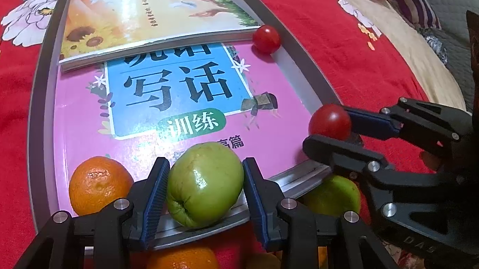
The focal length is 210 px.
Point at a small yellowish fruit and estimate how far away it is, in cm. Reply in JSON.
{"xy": [262, 268], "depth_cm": 10.2}
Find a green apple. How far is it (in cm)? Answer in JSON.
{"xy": [204, 184], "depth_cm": 9.2}
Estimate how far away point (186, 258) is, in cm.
8.7
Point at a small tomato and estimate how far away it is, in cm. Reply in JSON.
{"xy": [267, 39], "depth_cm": 19.7}
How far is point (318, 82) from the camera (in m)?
0.173
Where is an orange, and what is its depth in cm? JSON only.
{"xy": [96, 184], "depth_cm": 9.0}
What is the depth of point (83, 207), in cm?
8.5
